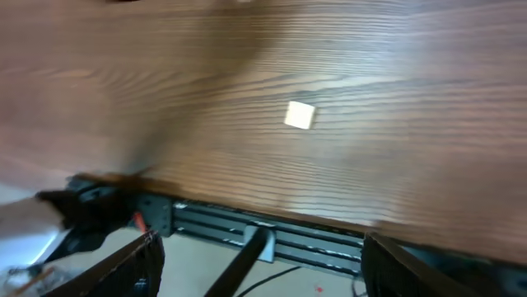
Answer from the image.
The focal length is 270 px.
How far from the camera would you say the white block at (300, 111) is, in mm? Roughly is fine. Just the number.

339

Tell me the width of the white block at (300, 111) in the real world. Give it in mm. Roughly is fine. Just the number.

34

